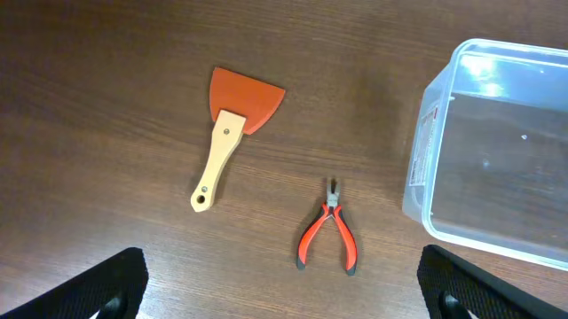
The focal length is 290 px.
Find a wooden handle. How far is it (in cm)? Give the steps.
Position in the image: (229, 124)
Opposite edges: (201, 211), (234, 114)
Span in the image = √((234 − 201)² + (211 − 114)²) = 102 px
Physical span ≈ 12.6 cm
Depth = focal length × physical span / span in the image = 290 × 12.6 / 102 = 35.8 cm
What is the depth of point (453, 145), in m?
0.348
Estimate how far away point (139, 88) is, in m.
0.390
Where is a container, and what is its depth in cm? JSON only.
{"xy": [485, 190], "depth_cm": 34.0}
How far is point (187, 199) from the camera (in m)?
0.370
